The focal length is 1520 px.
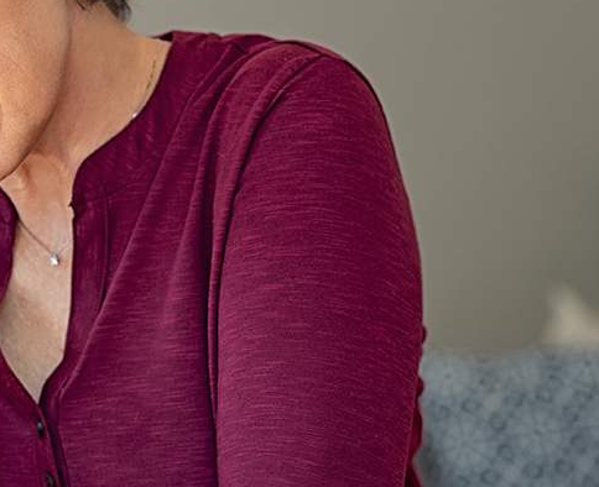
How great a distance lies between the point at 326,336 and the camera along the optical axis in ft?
3.39

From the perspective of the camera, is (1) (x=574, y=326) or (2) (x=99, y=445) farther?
(1) (x=574, y=326)

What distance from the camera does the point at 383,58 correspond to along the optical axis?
12.7 ft

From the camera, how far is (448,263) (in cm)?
402

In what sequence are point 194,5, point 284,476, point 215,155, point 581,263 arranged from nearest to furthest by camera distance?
point 284,476 → point 215,155 → point 194,5 → point 581,263

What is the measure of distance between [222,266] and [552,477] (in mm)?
2159

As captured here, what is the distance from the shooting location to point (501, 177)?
4.19 m

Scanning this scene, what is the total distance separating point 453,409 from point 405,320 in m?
2.14

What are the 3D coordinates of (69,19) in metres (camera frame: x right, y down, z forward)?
(-0.18, -0.18, 1.21)

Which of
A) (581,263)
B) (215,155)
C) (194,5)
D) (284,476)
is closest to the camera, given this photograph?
(284,476)

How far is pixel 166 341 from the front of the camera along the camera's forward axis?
3.76 ft

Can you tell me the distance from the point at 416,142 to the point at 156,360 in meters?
2.84

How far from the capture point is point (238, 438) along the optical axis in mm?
1032

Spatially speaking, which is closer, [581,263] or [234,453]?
[234,453]

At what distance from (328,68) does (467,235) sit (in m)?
2.93

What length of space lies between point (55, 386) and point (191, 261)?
145 millimetres

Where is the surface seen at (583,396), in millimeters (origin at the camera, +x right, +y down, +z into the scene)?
(591, 320, 3263)

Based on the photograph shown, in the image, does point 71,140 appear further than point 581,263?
No

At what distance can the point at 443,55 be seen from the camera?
13.2ft

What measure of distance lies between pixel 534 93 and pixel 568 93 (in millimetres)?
150

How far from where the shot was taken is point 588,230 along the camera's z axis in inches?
175

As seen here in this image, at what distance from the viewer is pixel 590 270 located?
4.46 metres

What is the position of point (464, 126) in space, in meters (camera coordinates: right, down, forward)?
(0.43, -0.31, 4.07)
